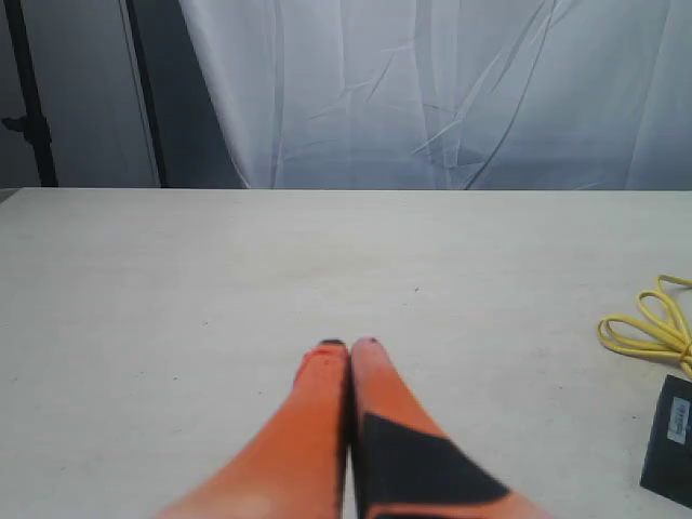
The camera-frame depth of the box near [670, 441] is 30 centimetres.
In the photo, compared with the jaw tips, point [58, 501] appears lower.
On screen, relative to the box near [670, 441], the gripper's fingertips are higher.
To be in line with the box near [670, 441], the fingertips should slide 18 centimetres right.
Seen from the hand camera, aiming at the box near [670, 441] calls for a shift down.
